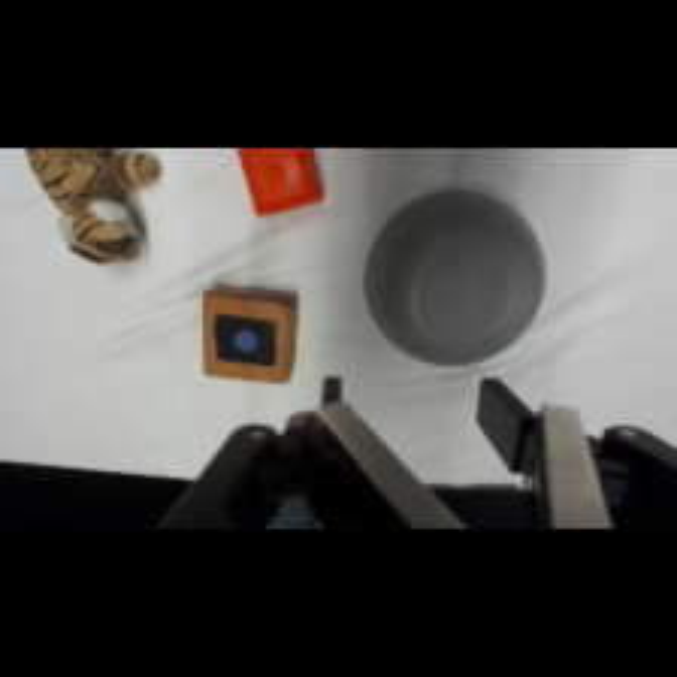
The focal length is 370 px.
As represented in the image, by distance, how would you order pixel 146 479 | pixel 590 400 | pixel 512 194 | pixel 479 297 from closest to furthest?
pixel 479 297, pixel 512 194, pixel 590 400, pixel 146 479

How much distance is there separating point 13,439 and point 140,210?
1.154 feet

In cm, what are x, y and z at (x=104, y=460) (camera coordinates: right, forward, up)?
(-30.4, 47.1, -15.2)

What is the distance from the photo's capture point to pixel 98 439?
0.461 meters

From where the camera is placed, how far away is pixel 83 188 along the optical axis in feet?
1.007

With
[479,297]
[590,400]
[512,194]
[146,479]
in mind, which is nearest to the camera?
[479,297]

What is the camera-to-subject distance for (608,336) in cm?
38.9

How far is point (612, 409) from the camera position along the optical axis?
41.7 centimetres

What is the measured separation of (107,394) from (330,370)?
271mm

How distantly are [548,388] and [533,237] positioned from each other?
0.580ft

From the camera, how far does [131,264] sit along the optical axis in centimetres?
38.4

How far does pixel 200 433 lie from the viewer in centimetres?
45.1

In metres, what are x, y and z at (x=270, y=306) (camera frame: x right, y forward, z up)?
(-0.068, 0.356, 0.036)

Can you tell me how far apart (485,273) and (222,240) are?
254 mm

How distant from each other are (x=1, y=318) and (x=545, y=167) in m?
0.590

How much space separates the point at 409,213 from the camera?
339 mm

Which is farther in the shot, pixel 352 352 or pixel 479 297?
pixel 352 352

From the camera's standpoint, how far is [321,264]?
375 mm

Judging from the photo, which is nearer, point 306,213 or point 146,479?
point 306,213

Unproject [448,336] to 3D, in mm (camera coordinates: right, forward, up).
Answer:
(98, 327, 5)

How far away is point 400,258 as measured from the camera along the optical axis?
31.9cm

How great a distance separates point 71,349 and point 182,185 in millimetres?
232

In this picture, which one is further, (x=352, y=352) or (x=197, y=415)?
(x=197, y=415)
